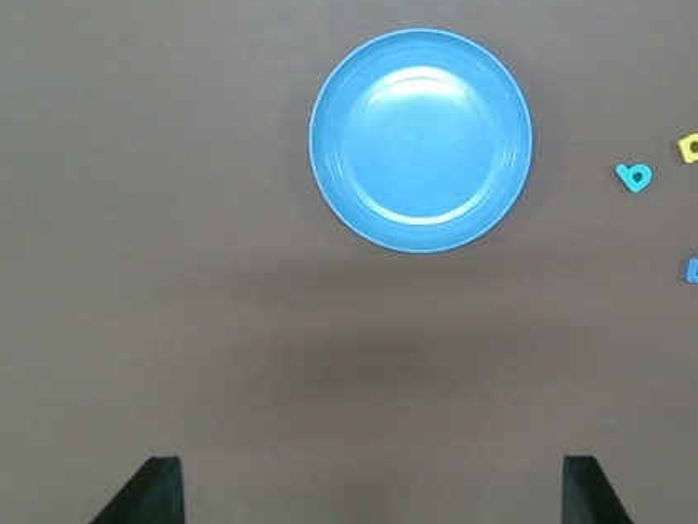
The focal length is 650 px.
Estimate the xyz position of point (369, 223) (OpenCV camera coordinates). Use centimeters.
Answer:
(2.0, -3.5, 59.0)

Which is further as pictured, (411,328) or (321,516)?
(321,516)

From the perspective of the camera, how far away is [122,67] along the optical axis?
597mm

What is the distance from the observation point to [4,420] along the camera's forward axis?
26.97 inches

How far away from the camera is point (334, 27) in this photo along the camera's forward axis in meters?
0.571

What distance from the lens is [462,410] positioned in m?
0.638

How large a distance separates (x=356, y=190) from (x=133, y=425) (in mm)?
327

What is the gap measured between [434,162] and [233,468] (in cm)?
36.7

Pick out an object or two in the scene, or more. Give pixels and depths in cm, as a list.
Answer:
- empty blue plate (421,142): 58.0 cm

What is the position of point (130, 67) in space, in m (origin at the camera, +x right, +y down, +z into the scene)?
(-0.197, -0.177, 0.596)

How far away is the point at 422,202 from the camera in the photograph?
1.934 ft

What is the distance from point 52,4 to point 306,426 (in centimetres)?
45.8

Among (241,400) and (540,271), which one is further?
(241,400)

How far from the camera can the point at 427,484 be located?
65.9 cm

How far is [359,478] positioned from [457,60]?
0.419 meters

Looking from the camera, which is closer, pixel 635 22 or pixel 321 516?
pixel 635 22

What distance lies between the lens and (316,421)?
655mm

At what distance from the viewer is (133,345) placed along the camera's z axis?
2.149 ft
